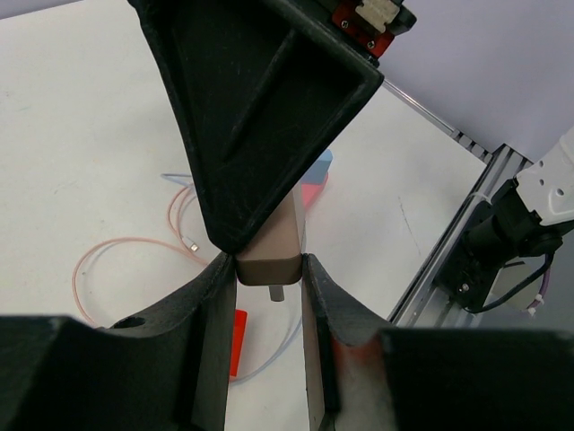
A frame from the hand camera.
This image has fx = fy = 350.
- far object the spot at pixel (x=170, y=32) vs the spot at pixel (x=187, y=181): The spot at pixel (x=187, y=181).
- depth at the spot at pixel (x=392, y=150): 594 mm.
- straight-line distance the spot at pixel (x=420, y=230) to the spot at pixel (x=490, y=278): 115 mm.
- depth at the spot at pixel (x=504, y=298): 470 mm.
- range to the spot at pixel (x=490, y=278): 489 mm.
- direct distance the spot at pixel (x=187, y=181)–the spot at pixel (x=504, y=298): 452 mm.
